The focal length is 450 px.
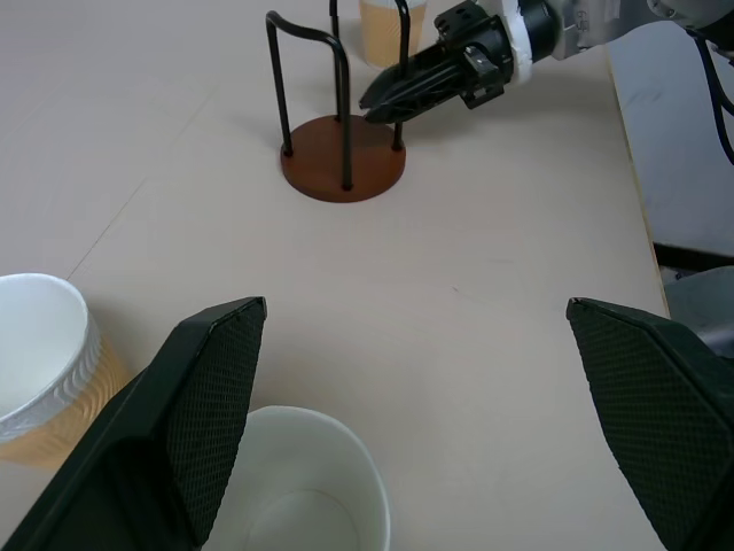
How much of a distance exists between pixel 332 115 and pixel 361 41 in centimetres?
13.5

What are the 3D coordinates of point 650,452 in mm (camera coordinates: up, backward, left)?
(-29, -73, -47)

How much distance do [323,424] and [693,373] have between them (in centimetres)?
12.0

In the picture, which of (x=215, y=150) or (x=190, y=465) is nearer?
(x=190, y=465)

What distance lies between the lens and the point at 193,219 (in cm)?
33.6

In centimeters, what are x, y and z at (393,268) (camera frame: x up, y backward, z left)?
(0.7, -30.9, -1.8)

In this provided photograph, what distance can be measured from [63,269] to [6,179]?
4.87 inches

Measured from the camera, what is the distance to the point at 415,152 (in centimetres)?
37.6

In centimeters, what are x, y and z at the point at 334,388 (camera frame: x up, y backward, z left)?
(-6.4, -25.9, 1.9)

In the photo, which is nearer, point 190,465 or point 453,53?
point 190,465

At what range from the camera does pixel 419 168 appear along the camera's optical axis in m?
0.365

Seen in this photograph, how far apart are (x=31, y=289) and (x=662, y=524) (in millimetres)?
234

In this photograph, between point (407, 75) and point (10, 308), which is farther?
point (407, 75)

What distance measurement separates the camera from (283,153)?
0.367 metres

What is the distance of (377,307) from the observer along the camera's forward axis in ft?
0.952

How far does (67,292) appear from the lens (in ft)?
0.627

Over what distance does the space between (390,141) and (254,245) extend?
14.4cm

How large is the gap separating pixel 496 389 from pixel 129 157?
13.45 inches

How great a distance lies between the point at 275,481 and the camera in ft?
0.673

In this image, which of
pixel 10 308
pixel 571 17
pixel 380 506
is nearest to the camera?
pixel 380 506

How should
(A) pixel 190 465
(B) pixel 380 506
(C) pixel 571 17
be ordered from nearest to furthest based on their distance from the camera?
(A) pixel 190 465 < (B) pixel 380 506 < (C) pixel 571 17

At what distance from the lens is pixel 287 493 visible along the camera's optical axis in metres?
0.217

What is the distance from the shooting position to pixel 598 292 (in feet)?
0.977
